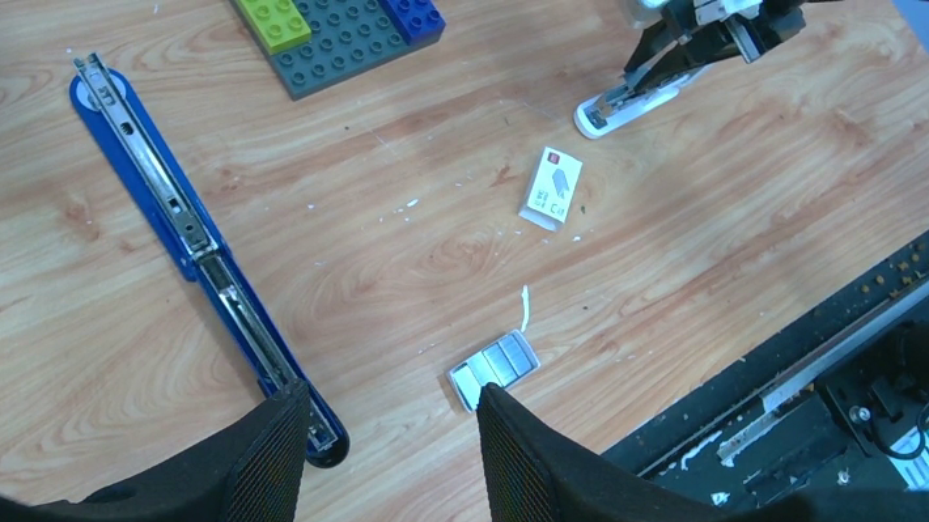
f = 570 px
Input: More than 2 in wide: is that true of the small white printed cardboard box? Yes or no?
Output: no
